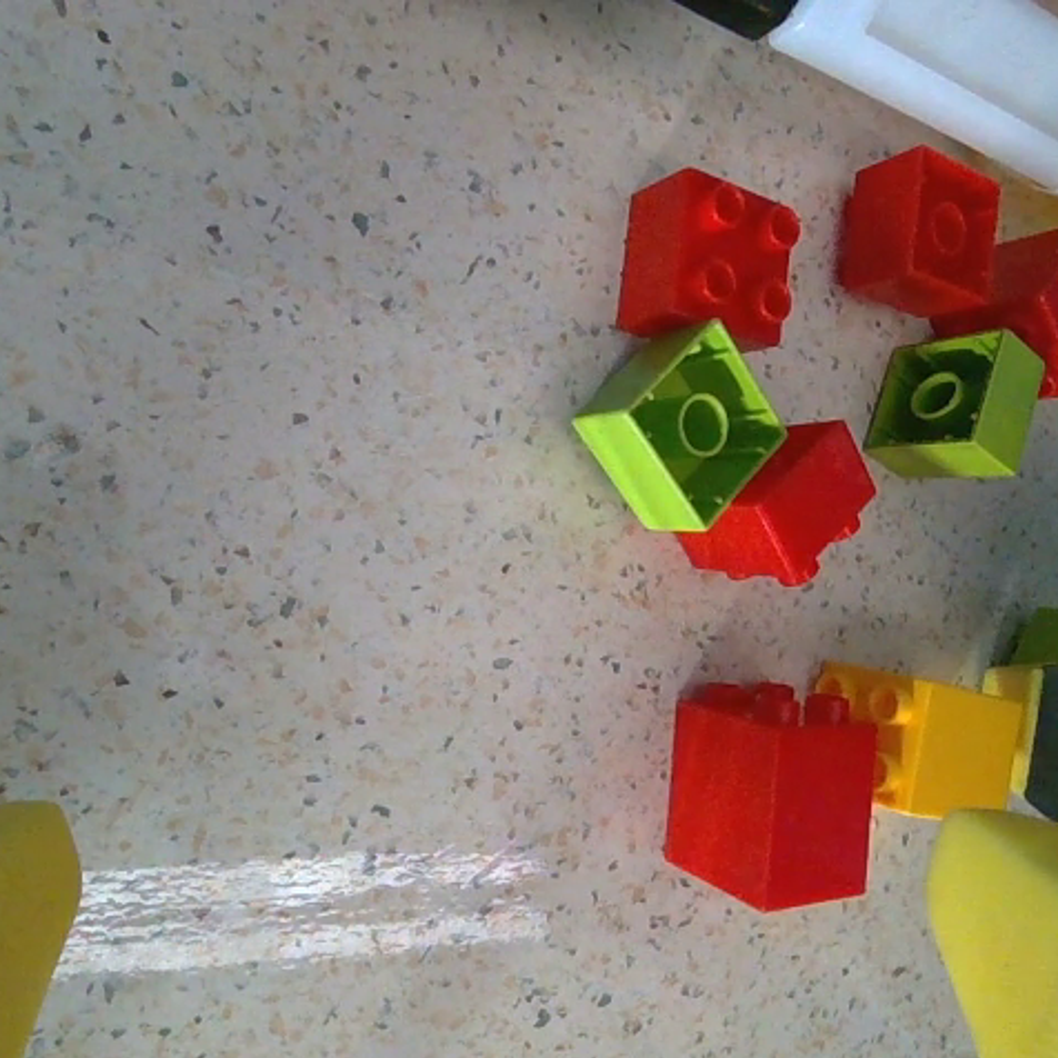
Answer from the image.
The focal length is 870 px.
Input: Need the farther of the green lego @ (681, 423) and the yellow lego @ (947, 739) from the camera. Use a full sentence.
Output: Of the green lego @ (681, 423) and the yellow lego @ (947, 739), the camera is farther from the yellow lego.
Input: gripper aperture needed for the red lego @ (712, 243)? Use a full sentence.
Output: In reality, the red lego @ (712, 243) is 36 millimetres wide.
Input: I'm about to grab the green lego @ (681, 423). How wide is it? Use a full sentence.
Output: For the green lego @ (681, 423), the width is 37 millimetres.
